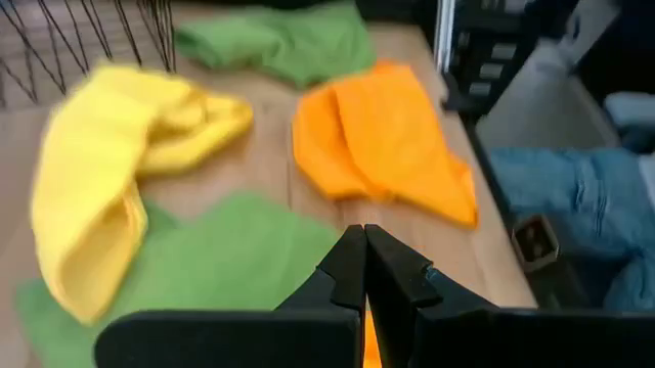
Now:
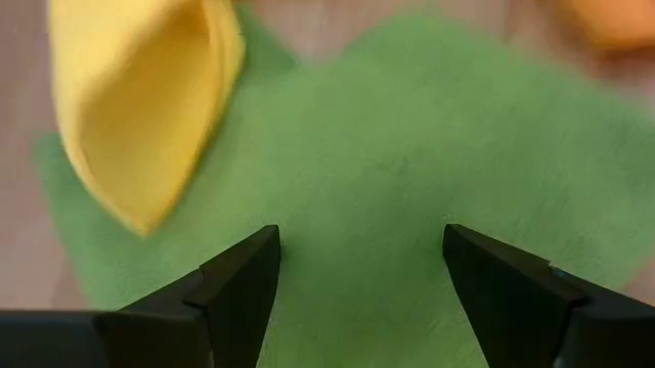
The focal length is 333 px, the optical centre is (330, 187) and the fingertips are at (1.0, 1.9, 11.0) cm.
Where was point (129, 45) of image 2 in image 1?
[86, 227]
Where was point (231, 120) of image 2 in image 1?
[141, 259]
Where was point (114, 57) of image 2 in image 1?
[77, 235]
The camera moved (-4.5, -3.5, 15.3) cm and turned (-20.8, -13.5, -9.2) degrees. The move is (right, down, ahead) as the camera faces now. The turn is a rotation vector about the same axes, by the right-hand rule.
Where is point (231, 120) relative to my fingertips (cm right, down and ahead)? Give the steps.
Match in image 1: (141, 259)
Lens distortion: small
Without the rotation = (141, 259) rotated by (20.8, 13.5, 9.2) degrees = (235, 113)
Parallax in y = 113 − 120 = -7 px, too small to triangulate
Estimated depth ≈ 14.2 cm
Right of the camera = (x − centre x) × depth ÷ focal length = (231 − 330) × 14.2 ÷ 333 = -4.2 cm
Down from the camera = (y − centre y) × depth ÷ focal length = (120 − 187) × 14.2 ÷ 333 = -2.9 cm
Offset = (right, down, depth) − fingertips = (-4.2, -2.9, 14.2) − (1.0, 1.9, 11.0) = (-5.2, -4.8, 3.2) cm
Between the fingers? no
